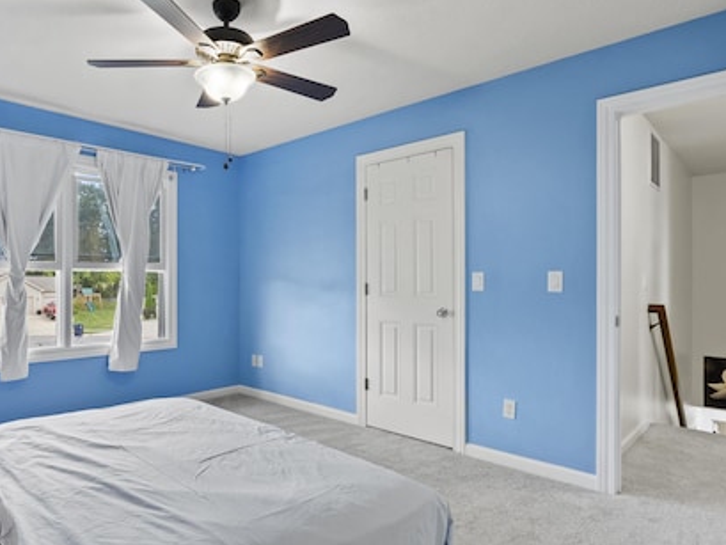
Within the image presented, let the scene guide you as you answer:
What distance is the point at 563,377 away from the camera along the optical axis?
10.8 ft

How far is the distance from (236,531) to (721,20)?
10.7 ft

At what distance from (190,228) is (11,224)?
1.67 meters

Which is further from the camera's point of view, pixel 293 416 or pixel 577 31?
pixel 293 416

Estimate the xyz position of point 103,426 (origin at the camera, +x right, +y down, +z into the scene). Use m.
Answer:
(-1.22, 0.73, 2.17)

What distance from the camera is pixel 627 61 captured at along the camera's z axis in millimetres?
3121

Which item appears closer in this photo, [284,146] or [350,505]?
[350,505]

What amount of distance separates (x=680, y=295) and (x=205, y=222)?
5.18 metres

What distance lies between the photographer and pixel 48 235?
12.1 ft

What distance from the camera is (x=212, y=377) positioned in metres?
4.89

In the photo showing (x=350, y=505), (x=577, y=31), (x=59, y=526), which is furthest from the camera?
(x=577, y=31)

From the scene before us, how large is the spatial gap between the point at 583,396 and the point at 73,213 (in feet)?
12.8

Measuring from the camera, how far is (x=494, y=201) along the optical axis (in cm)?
360

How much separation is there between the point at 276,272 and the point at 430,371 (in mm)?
1859

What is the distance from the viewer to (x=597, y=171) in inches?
126

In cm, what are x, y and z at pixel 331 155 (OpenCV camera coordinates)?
(-31, -104, 449)

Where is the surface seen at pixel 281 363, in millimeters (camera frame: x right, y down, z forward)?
(-819, 890, 4825)

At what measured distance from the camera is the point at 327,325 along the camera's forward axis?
452cm

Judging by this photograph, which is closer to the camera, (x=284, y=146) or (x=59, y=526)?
(x=59, y=526)

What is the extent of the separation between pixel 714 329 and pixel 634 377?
121 inches

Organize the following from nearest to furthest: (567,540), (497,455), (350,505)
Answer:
1. (350,505)
2. (567,540)
3. (497,455)

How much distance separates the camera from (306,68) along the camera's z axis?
10.4 ft

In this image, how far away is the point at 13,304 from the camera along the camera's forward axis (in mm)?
3289
